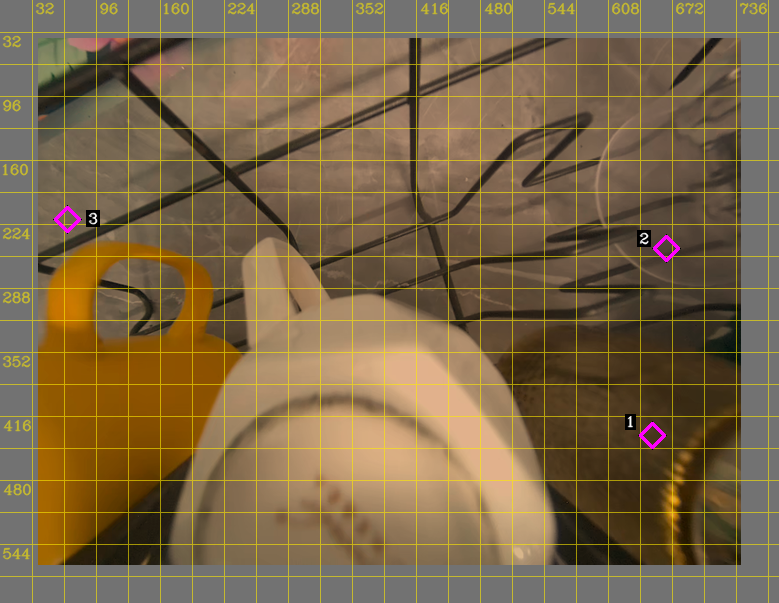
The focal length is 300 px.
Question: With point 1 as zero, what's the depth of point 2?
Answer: about 4.0 inches

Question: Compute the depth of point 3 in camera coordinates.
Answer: about 7.4 inches

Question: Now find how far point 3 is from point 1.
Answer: about 12.9 inches

